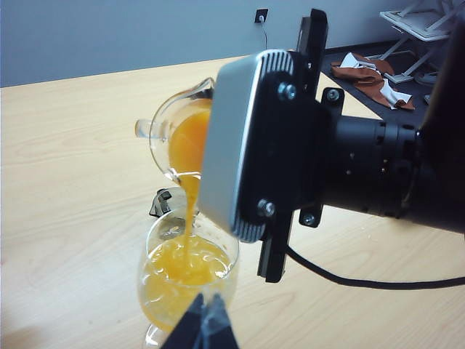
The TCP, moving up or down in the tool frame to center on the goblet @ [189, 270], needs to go 3.9 inches down.
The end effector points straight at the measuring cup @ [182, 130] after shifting 1.1 inches left and 0.1 inches up.
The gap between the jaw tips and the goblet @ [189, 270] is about 6.0 inches.
